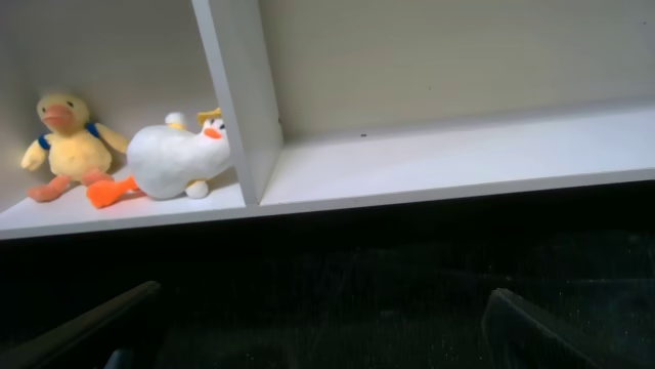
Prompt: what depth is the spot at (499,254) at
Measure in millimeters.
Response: 357 mm

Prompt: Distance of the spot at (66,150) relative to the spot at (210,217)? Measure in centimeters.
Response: 22.2 cm

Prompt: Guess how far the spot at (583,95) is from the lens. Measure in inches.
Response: 18.1 in

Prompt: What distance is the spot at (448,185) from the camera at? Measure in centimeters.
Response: 32.3 cm

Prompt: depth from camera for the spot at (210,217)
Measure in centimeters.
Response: 32.0 cm

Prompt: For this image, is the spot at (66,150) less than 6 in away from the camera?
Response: No

